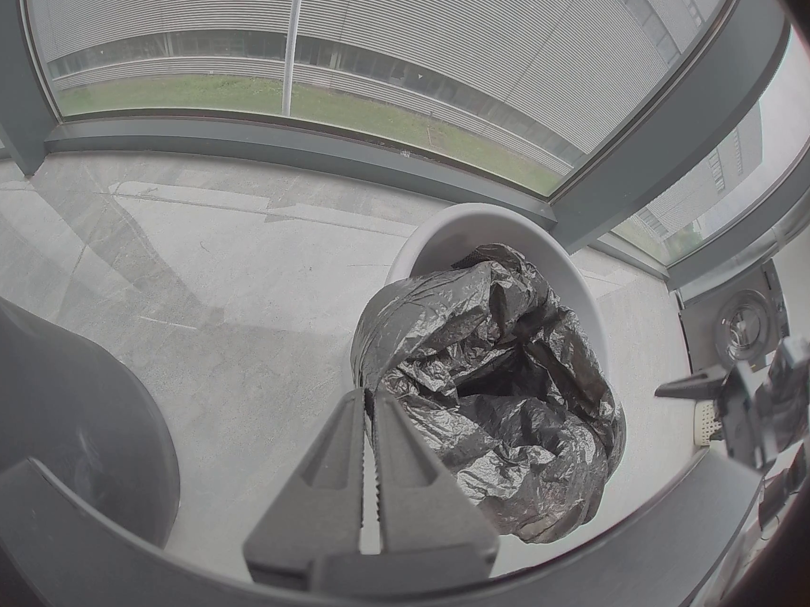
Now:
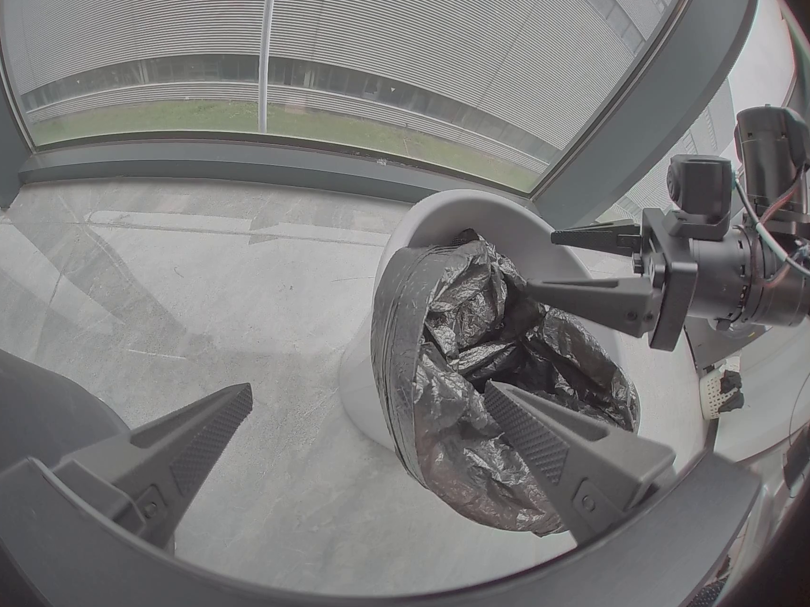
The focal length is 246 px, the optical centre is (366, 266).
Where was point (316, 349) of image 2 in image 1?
[329, 328]
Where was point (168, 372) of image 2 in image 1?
[189, 339]
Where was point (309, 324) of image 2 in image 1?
[325, 304]
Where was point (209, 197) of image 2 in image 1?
[236, 177]
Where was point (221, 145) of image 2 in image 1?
[250, 126]
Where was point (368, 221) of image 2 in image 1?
[387, 210]
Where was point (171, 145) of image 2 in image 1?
[200, 123]
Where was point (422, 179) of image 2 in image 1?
[442, 174]
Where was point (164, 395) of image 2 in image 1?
[184, 361]
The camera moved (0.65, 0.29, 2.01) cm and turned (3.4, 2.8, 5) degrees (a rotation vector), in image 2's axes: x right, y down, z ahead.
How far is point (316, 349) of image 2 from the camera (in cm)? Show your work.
Same point in image 1: (329, 328)
Lens distortion: small
With the camera's turn undone = (329, 328) rotated by (-3.4, -2.8, -5) degrees = (322, 348)
Shift in x = 322 - 316 = 6 px, too small to triangulate
Depth by eye ~ 31.9 cm
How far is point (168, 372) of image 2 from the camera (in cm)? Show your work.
Same point in image 1: (189, 339)
Lens distortion: too large to triangulate
Depth by eye ~ 24.6 cm
